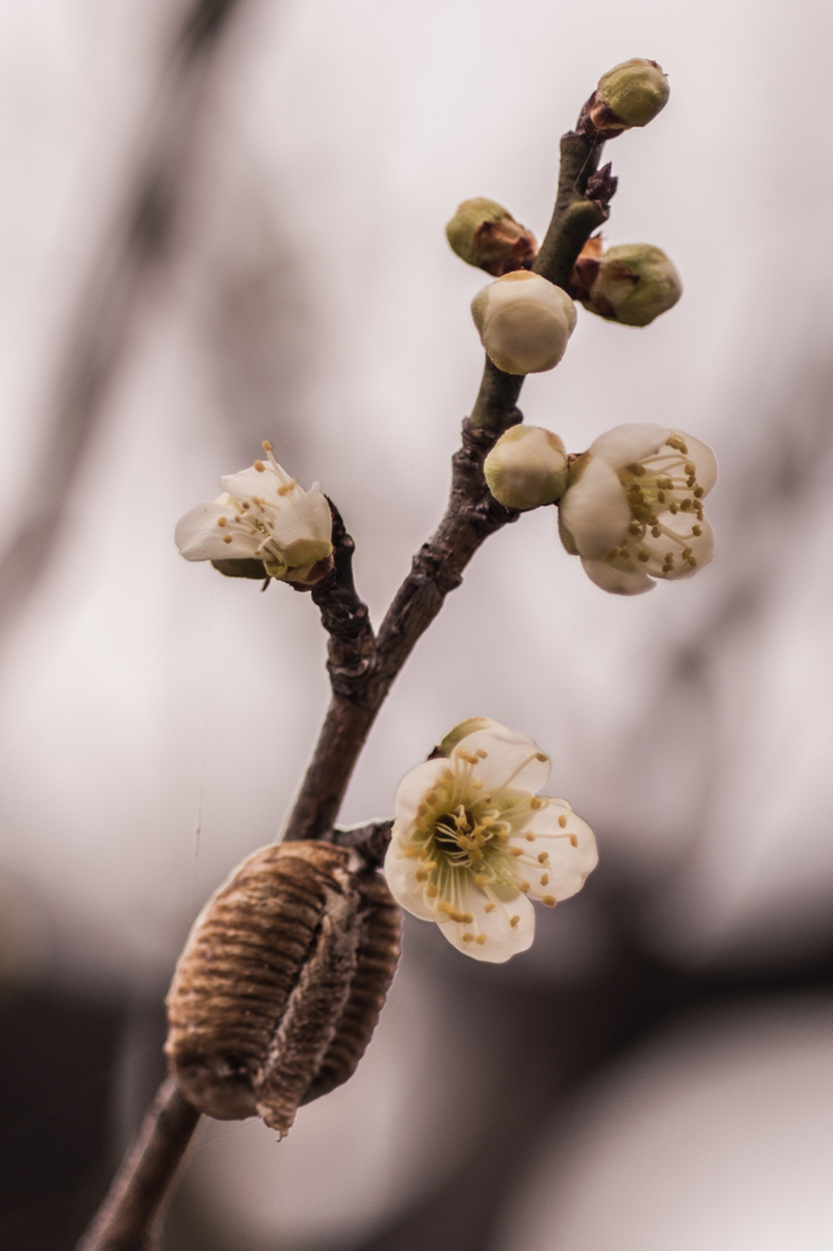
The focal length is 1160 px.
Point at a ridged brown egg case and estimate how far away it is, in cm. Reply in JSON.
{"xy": [280, 982], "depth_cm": 9.8}
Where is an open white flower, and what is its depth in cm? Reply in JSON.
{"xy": [485, 842], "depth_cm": 10.9}
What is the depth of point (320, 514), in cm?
9.9
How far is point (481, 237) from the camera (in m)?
0.11
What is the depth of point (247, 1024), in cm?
9.7
